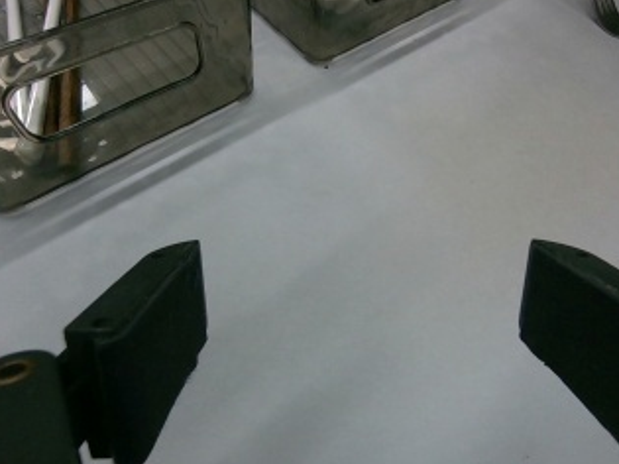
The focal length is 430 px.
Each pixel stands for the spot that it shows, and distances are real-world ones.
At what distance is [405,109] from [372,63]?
4.2 cm

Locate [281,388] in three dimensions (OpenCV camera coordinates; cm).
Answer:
(-1.1, 6.6, 17.9)

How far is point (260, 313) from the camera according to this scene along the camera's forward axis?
194mm

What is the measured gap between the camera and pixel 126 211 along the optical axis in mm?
215

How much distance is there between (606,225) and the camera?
22.8 cm

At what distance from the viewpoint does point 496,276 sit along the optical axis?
21.0 centimetres

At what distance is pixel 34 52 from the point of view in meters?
0.160

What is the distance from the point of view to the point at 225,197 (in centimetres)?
22.2

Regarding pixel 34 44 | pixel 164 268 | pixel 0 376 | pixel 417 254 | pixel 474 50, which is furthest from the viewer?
pixel 474 50

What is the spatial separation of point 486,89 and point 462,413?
0.202 metres

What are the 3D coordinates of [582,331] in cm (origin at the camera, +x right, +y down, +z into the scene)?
(5.1, 1.9, 7.7)

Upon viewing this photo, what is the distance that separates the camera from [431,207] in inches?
8.93

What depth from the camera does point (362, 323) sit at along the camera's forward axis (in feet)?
0.638

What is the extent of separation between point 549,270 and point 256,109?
0.201 meters

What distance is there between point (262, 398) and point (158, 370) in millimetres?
110

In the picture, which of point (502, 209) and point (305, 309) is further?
point (502, 209)

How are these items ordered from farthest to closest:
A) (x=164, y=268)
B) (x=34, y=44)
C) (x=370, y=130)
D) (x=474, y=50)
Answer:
(x=474, y=50), (x=370, y=130), (x=34, y=44), (x=164, y=268)

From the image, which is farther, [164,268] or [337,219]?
[337,219]

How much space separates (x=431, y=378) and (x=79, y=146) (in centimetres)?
19.3

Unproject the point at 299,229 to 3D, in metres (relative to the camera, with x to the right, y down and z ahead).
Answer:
(-0.005, -0.001, 0.216)

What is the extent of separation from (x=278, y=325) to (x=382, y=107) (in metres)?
0.148

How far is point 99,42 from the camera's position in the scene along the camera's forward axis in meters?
0.172

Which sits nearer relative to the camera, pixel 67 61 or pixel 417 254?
pixel 67 61
